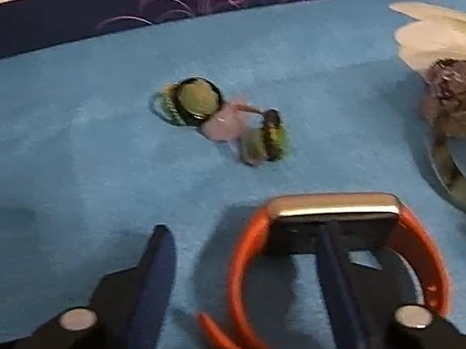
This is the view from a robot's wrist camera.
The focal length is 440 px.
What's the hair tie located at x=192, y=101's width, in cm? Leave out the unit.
2.7
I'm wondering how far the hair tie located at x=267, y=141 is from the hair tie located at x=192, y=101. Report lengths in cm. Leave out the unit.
3.8
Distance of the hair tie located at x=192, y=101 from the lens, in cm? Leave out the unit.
18.0
